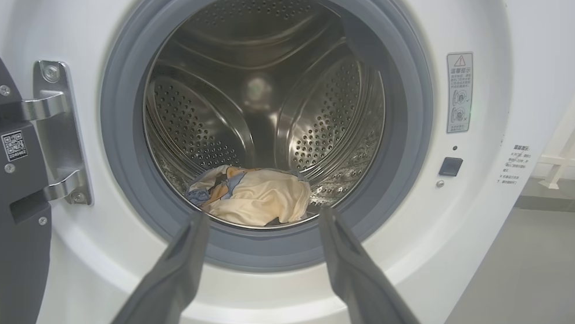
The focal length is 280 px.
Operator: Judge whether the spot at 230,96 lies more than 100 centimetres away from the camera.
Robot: No
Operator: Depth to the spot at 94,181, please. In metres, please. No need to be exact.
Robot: Approx. 0.27 metres
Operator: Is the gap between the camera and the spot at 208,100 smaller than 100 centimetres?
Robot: Yes
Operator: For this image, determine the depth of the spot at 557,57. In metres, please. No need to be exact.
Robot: Approx. 0.27 metres
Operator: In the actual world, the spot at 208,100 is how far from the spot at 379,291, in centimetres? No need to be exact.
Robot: Approx. 58 centimetres
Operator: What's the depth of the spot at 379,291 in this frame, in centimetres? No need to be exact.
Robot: Approx. 7 centimetres
